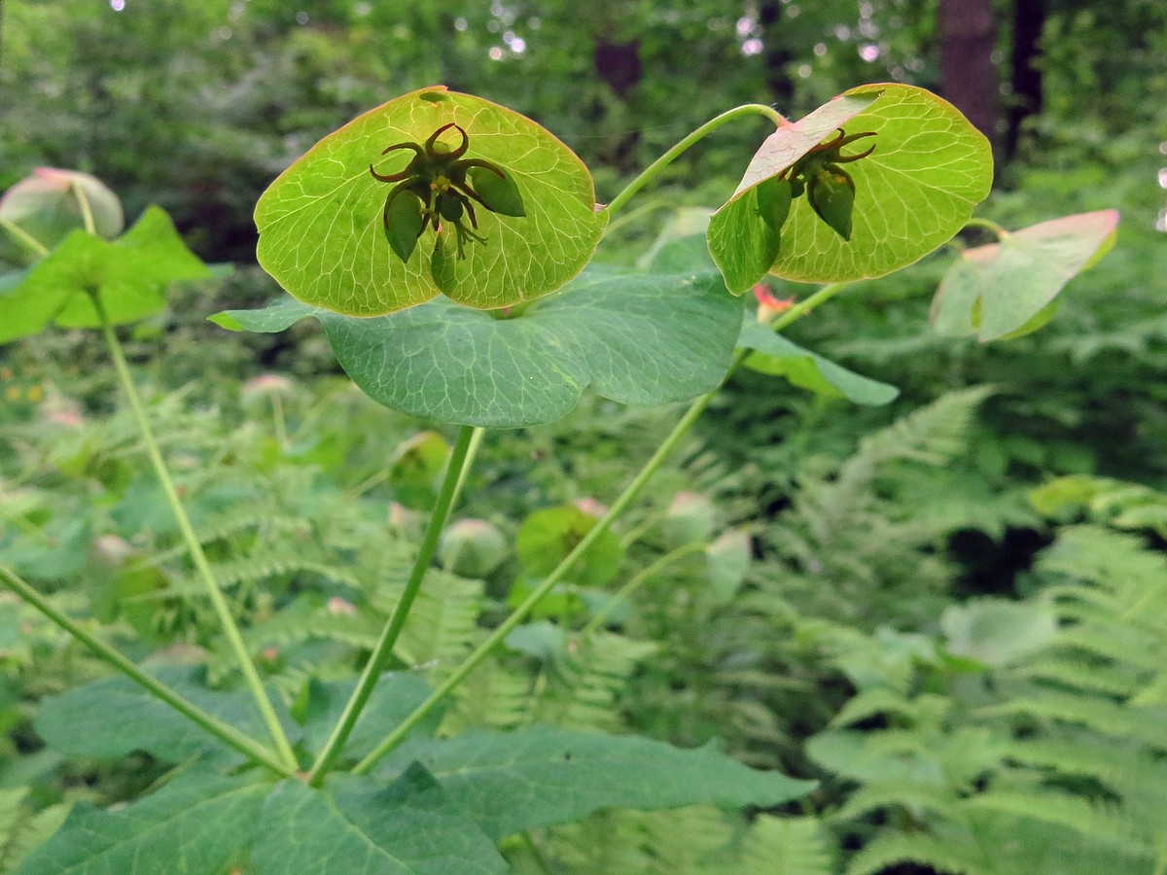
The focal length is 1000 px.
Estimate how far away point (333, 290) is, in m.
0.09
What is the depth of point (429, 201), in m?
0.09
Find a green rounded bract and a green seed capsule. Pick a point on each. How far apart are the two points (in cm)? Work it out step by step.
Green rounded bract: pixel (357, 224), depth ≈ 9.3 cm
Green seed capsule: pixel (833, 199), depth ≈ 9.3 cm
Difference across the image ≈ 4.4 cm
Depth difference = 9.3 − 9.3 = 0.0 cm
Total distance = √(difference across the image² + depth difference²) = √(4.4² + 0.0²) = 4.4 cm
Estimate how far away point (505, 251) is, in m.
0.10
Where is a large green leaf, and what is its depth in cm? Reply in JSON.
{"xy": [533, 348], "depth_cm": 9.6}
